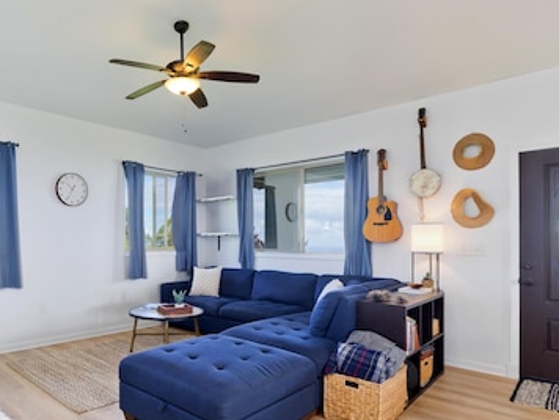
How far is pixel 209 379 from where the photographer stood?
2.22 meters

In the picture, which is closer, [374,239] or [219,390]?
[219,390]

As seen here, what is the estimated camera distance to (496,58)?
3.82 m

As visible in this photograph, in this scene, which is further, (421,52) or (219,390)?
(421,52)

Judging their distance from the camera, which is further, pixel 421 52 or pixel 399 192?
pixel 399 192

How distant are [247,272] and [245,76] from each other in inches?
126

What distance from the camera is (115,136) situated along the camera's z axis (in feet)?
17.0

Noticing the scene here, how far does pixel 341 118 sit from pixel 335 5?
8.18 feet

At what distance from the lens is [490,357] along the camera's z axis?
4174mm

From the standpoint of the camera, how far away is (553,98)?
4.11 metres

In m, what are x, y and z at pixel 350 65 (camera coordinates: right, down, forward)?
(0.55, -1.20, 3.75)

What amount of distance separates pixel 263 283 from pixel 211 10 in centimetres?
338

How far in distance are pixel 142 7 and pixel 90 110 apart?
2.29 metres

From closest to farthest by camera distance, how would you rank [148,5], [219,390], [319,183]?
[219,390], [148,5], [319,183]

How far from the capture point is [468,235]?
4365 millimetres

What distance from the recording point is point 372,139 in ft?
16.4

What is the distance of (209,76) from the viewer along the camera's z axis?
2770 mm

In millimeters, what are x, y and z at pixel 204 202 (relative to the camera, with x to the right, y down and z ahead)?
(-1237, -115, 6443)

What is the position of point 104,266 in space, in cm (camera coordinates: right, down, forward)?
(-228, 73, 490)

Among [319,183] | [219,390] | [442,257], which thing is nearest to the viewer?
[219,390]

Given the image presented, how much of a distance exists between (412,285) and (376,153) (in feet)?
5.06

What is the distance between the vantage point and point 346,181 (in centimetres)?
503

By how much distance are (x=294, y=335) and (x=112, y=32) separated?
263 cm
